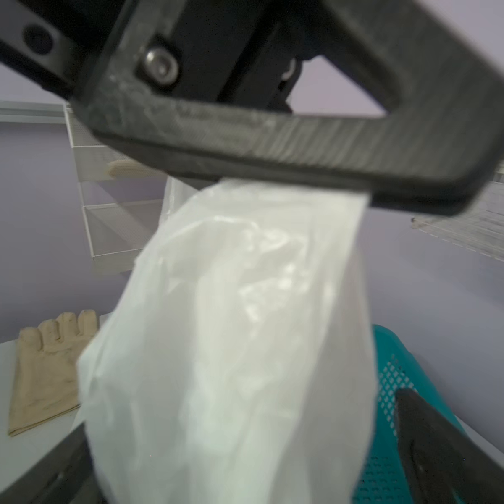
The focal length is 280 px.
Q1. How far in front of the end effector tip, along its axis, is the teal perforated basket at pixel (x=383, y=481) in centimetres? Number only.
A1. 14.0

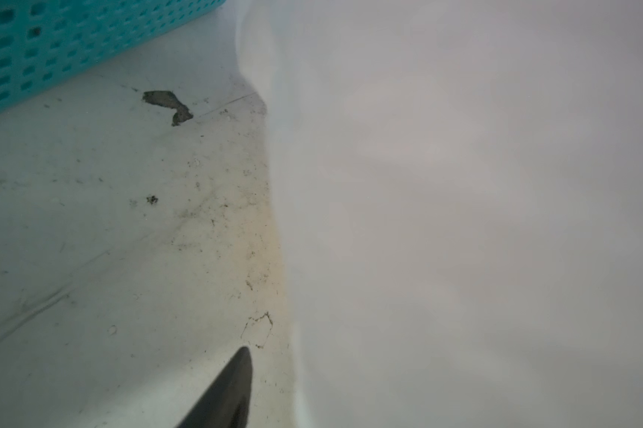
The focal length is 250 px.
Q2. How far in front of the end effector tip, along its axis, is the teal basket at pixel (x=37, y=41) in centimetres? Number only.
A2. 7.7

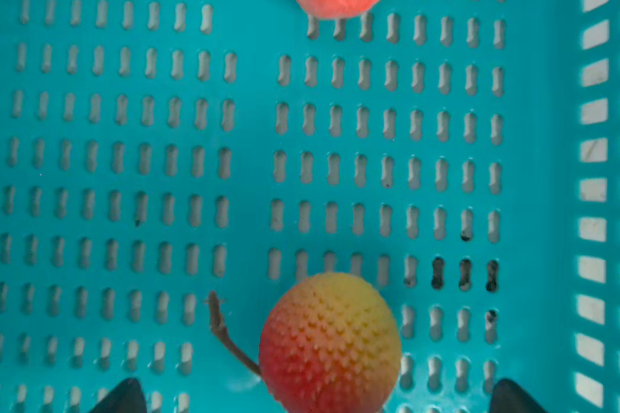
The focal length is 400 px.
Q3. How far in front of the end effector tip, along its axis, is the bumpy red-and-yellow fruit at pixel (x=329, y=335) in centimetres? Number only.
A3. 1.2

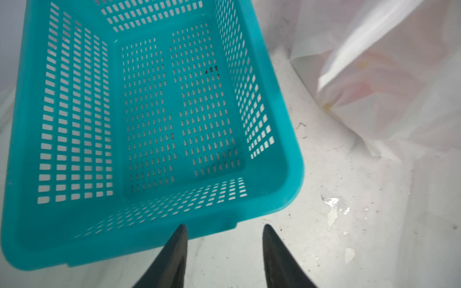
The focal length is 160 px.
Q4. How far in front of the end effector tip, along its axis, is the blue-green basket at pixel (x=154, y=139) in centimetres? Number only.
A4. 17.1

